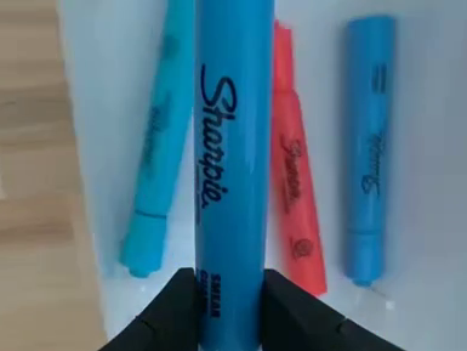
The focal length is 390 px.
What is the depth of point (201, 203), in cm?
8.7
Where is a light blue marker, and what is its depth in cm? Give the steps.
Pixel: (155, 158)
Endpoints: (145, 135), (185, 142)
Apparent size = √((185 - 145)² + (142 - 135)²) = 41 px
Actual size ≈ 1.6 cm
Distance = focal length × actual size / apparent size = 390 × 1.6 / 41 = 15.2 cm
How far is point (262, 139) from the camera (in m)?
0.083
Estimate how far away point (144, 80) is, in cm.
16.5
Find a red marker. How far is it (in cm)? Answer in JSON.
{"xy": [296, 182], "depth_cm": 16.9}
